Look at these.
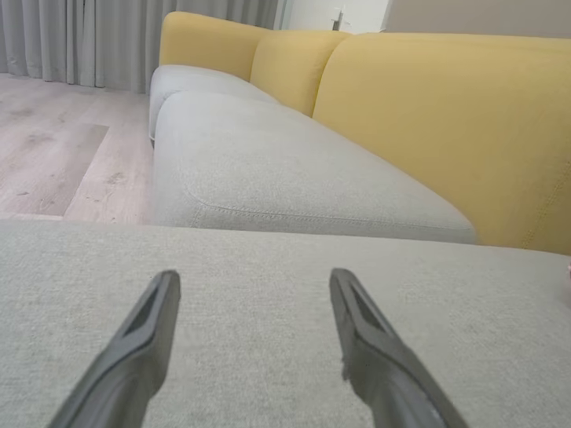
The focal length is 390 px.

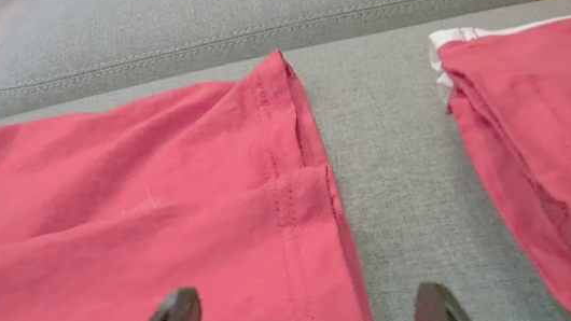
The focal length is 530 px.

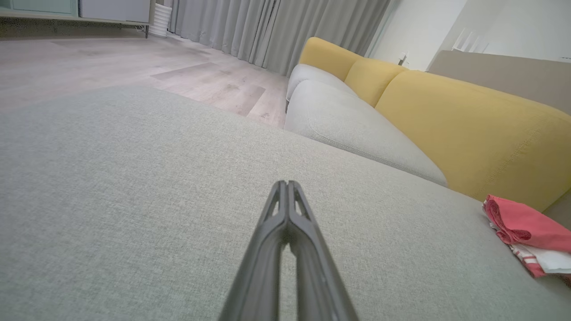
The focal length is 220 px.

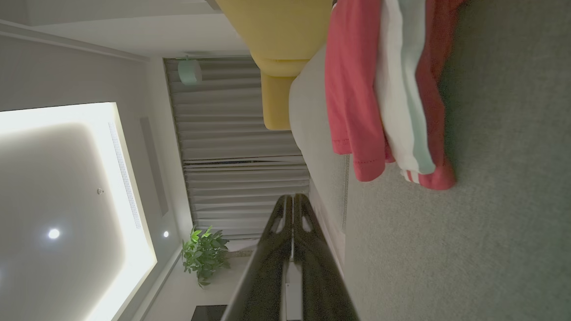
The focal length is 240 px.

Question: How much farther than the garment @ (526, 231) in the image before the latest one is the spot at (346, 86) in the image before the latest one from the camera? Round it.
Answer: 165 centimetres.

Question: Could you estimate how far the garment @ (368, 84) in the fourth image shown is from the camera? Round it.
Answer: 16 centimetres.

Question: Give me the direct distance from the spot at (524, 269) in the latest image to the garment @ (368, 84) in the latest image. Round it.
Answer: 13 centimetres.

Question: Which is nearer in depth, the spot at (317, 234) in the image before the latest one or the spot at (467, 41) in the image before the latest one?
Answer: The spot at (317, 234) in the image before the latest one.

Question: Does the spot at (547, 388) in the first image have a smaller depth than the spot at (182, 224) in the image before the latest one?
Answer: No.

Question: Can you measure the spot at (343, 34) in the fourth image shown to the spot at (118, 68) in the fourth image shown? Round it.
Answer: 359 centimetres.

